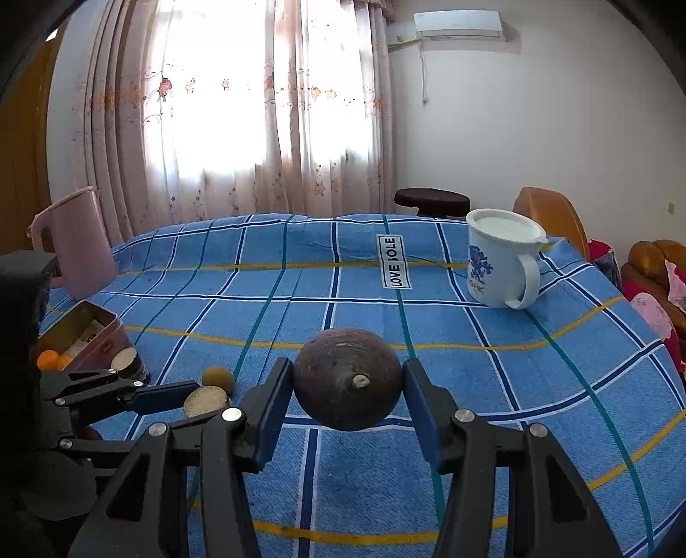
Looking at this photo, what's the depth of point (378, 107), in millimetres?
Roughly 1813mm
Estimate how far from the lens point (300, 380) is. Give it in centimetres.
Roughly 10.6cm
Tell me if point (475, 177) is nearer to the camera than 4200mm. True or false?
True
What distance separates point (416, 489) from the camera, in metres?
Roughly 0.119m
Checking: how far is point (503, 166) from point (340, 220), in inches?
Roughly 84.6in
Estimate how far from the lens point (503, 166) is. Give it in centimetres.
Roughly 174.7cm
